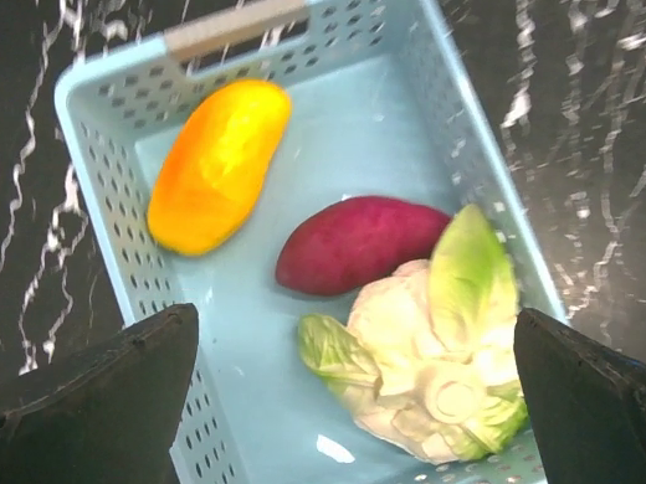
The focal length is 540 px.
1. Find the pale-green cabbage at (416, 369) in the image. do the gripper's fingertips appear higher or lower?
higher
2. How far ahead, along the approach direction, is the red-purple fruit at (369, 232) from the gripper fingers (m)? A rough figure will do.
0.13 m
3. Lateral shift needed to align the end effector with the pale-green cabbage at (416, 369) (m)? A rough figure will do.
0.03 m to the right
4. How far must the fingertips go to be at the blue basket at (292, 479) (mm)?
230 mm
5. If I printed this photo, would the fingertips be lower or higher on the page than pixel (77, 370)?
higher
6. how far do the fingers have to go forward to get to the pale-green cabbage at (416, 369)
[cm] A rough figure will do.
5 cm
